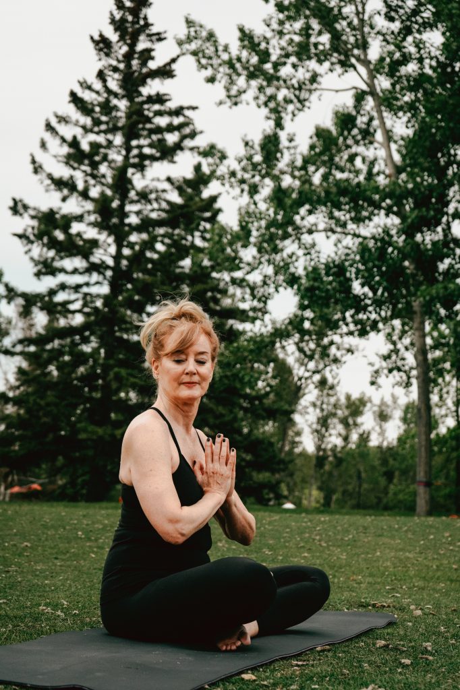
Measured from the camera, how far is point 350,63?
2503 cm

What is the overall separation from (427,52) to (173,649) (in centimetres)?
2316

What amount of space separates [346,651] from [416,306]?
810 inches

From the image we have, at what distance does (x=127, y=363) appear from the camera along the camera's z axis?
3002cm

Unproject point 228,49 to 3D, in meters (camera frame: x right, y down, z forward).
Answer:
(-0.06, -10.29, 25.77)

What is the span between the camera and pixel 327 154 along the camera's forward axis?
24.2m

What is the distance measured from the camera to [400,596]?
674 centimetres

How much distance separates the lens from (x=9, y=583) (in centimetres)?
648

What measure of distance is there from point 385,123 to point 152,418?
2315cm

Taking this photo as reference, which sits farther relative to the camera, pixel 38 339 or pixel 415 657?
pixel 38 339

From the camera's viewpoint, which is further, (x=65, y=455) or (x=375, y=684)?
(x=65, y=455)

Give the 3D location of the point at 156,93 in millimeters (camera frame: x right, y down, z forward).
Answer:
(-3235, -11137, 32750)

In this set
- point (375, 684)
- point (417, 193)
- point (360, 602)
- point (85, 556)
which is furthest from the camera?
point (417, 193)

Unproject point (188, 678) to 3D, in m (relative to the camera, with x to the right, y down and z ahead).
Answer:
(-0.18, 1.48, 3.28)

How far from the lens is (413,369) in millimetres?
26250

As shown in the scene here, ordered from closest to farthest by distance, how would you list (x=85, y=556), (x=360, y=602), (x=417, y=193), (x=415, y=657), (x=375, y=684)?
(x=375, y=684) < (x=415, y=657) < (x=360, y=602) < (x=85, y=556) < (x=417, y=193)

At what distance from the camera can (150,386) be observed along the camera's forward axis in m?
30.3

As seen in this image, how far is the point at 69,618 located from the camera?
5.06 metres

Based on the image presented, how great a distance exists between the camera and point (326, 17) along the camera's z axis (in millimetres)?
24141

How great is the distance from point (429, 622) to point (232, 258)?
1959 centimetres

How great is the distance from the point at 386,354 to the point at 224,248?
6.84 meters

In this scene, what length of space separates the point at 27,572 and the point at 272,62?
21702 millimetres

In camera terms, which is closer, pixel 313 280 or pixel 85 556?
pixel 85 556
